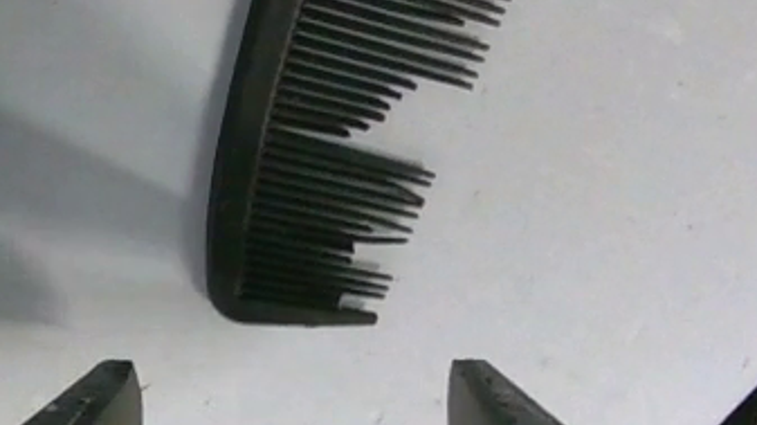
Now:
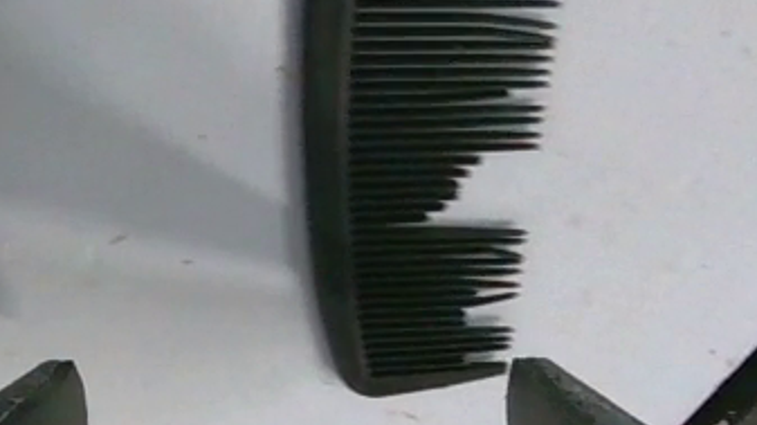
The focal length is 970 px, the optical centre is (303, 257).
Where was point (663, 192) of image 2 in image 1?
[618, 337]
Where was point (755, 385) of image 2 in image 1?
out of view
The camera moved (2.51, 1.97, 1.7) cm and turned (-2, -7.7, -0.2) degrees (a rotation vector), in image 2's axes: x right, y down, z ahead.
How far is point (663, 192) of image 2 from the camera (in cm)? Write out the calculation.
Match in image 1: (618, 337)
Lens distortion: small
With the camera's turn undone = (618, 337) rotated by (2, 7.7, 0.2) degrees = (768, 308)
Disparity in y = 308 - 192 = 116 px
Pixels from centre = 308 - 257 = 51 px
Depth = (focal length * move down - pixels from centre * move ahead) / disparity = (970 * 1.97 - 51 * 1.7) / 116 = (1910.9 - 86.7) / 116 = 1824.2 / 116 = 15.7 cm
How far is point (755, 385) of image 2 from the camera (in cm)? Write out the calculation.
Match in image 1: out of view, so can't triangulate
Depth: about 18.1 cm
